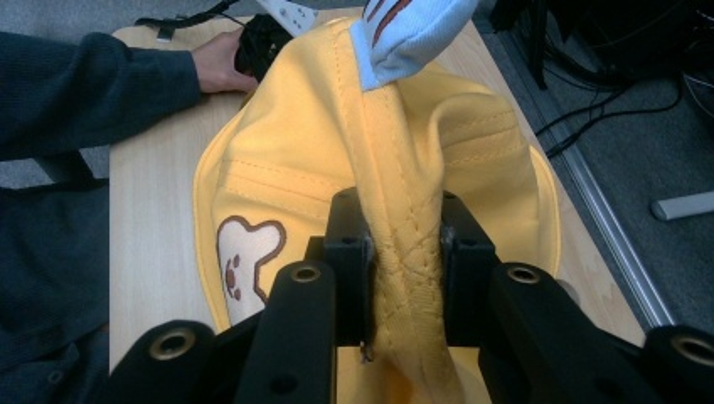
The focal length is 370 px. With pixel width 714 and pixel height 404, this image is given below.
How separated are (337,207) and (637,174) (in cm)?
157.4

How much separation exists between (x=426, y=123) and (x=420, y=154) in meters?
0.016

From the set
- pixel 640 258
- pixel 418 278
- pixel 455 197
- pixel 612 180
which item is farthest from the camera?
pixel 612 180

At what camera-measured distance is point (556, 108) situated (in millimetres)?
1384

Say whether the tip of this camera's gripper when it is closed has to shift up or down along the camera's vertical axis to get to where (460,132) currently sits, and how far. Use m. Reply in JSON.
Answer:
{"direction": "up", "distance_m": 0.032}

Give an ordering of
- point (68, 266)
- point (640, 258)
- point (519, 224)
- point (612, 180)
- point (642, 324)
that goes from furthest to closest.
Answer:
point (612, 180)
point (640, 258)
point (642, 324)
point (68, 266)
point (519, 224)

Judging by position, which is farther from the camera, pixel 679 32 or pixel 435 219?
pixel 679 32

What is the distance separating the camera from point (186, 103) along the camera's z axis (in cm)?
49.1

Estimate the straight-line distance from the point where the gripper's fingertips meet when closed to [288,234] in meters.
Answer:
0.034

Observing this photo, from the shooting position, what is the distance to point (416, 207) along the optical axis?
0.286 ft

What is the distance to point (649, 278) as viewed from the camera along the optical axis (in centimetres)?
113.4

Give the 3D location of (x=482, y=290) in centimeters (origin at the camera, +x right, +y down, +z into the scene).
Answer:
(2.8, 1.9, 8.0)

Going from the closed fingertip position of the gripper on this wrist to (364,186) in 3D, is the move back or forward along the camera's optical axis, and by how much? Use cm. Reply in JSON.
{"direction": "back", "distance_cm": 2.4}

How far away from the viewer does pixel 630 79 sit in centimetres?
146.6

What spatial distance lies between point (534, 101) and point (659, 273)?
70.9cm

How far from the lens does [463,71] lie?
0.601m

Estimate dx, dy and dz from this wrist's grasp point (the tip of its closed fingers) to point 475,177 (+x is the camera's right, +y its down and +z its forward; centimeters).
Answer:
(4.0, -1.6, 3.8)

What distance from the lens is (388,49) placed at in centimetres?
8.3

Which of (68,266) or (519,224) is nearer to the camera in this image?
(519,224)

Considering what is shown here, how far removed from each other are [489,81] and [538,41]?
37.55 inches

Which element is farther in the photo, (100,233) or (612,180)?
(612,180)

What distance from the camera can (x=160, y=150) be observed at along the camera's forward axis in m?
0.477

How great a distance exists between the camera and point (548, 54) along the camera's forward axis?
1461 millimetres

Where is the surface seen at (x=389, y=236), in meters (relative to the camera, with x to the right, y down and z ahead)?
(0.008, 0.008, 0.086)

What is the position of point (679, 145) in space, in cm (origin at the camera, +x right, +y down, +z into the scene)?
(122.9, -21.3, 138.2)

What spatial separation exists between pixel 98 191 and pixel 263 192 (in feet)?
1.647
